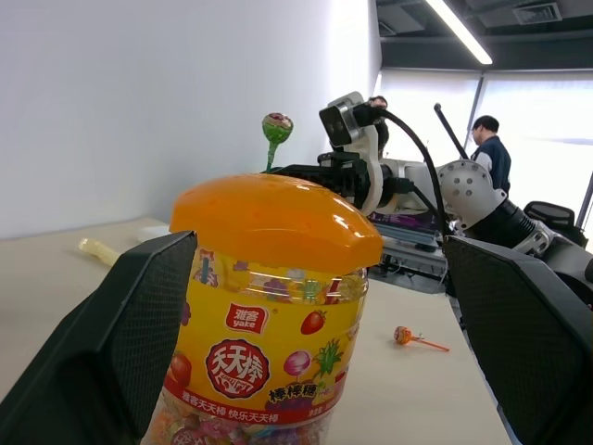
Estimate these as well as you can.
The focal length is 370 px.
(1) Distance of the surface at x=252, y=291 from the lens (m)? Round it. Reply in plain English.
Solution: I'd estimate 0.16 m.
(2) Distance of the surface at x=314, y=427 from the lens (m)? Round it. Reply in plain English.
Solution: I'd estimate 0.19 m.
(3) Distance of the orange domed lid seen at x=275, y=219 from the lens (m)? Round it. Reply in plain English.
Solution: I'd estimate 0.16 m.
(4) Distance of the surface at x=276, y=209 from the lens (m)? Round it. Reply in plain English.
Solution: I'd estimate 0.16 m.
